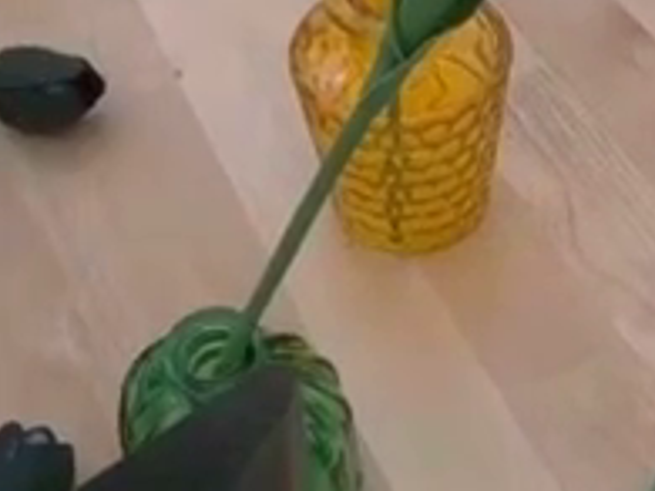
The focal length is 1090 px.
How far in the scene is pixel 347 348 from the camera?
0.367 meters

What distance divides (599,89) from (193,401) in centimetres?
22.8

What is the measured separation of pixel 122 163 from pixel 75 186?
0.020 metres

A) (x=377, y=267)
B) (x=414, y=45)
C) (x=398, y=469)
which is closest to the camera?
(x=414, y=45)

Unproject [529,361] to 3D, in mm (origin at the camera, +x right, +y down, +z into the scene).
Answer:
(67, 38, 355)

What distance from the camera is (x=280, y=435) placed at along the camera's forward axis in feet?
0.292

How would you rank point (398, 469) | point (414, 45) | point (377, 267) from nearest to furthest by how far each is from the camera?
point (414, 45) < point (398, 469) < point (377, 267)

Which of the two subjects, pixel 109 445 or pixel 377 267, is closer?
pixel 109 445

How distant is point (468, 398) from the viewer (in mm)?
350

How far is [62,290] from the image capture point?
1.294ft

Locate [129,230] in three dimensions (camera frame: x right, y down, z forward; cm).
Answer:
(-7.3, -0.6, 40.9)

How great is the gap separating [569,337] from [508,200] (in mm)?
63

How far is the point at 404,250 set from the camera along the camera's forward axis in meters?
0.385

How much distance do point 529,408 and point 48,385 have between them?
160mm

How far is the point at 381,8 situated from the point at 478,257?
0.103m

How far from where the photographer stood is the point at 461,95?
33.0 centimetres

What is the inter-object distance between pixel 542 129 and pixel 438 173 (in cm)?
8.5

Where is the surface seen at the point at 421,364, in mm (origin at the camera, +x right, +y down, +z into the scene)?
(32, 39, 359)

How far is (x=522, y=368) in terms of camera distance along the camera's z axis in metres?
0.354

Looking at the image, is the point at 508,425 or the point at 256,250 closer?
the point at 508,425

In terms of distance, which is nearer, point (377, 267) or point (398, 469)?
point (398, 469)

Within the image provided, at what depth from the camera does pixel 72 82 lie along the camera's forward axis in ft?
1.390

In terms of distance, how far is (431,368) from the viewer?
0.358 metres
